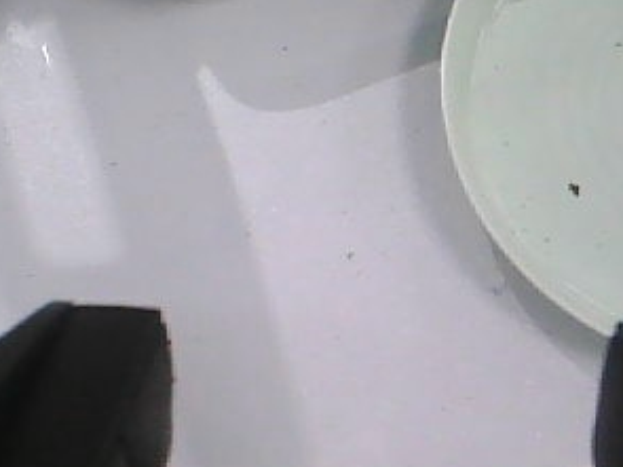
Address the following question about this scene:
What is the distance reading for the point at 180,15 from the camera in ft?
1.21

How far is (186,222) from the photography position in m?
0.35

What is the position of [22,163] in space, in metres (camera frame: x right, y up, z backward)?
(-0.097, 0.024, -0.359)

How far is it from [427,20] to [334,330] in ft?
0.37

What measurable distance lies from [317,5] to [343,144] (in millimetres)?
54

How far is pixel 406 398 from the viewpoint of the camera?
0.32 metres

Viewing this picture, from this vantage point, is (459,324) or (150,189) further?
(150,189)

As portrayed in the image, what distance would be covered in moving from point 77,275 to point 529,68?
164 millimetres

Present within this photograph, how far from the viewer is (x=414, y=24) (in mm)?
356

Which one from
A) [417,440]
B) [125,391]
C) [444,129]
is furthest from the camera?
[444,129]

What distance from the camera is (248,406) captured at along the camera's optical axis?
1.075ft

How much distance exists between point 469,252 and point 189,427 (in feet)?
0.34

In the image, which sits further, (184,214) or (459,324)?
(184,214)

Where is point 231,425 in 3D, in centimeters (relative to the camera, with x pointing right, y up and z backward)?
(-2.4, -5.8, -32.7)

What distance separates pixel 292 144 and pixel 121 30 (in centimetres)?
7.6

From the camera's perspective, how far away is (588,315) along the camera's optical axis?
305 mm

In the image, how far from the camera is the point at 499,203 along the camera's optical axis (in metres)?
0.33

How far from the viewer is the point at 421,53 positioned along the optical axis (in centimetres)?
35.3

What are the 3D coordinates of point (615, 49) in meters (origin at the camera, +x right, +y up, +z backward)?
(0.103, 0.062, -0.340)

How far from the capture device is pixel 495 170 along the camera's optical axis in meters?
0.33

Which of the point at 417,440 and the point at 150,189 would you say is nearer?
the point at 417,440

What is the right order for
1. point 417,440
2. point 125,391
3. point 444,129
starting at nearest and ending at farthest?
1. point 125,391
2. point 417,440
3. point 444,129

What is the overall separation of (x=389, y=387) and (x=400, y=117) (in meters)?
0.09
